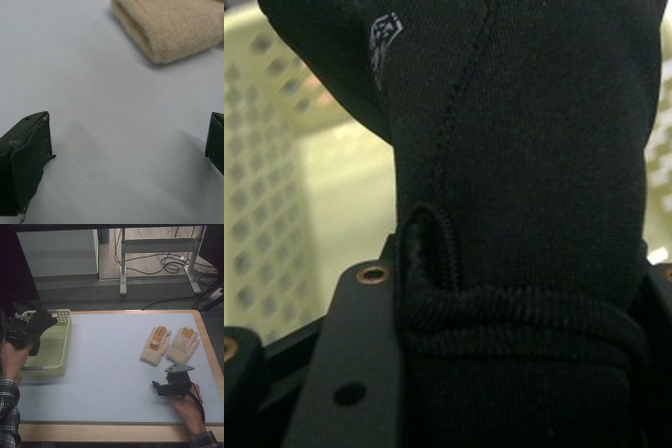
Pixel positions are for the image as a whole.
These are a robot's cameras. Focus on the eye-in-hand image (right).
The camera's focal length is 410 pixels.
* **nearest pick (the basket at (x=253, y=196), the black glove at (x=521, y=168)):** black glove
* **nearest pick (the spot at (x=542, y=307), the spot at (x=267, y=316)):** spot at (x=542, y=307)
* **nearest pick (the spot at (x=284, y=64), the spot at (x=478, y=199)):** spot at (x=478, y=199)
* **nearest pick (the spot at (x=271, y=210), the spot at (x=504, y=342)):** spot at (x=504, y=342)
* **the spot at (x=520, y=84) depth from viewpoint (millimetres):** 73
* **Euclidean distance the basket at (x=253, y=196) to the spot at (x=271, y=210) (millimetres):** 15
